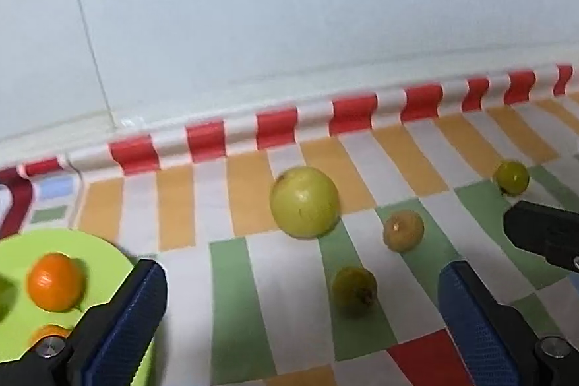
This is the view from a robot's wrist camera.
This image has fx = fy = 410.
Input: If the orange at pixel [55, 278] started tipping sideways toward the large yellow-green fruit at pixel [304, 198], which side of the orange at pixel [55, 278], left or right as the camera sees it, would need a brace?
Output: Right.
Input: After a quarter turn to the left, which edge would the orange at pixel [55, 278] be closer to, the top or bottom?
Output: Bottom.
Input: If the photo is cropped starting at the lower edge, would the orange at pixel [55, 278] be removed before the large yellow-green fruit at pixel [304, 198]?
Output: Yes.
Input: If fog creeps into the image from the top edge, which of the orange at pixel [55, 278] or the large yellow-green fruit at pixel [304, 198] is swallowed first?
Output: The large yellow-green fruit.
